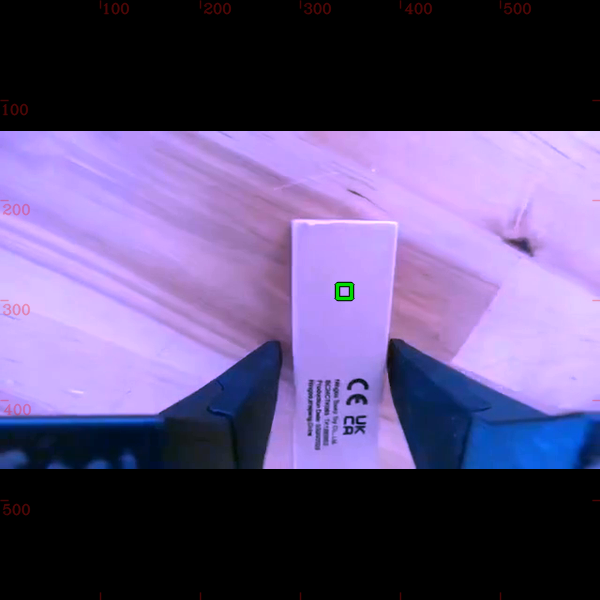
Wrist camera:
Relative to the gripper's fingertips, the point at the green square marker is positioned zero centimetres right, three centimetres up and one centimetre back.
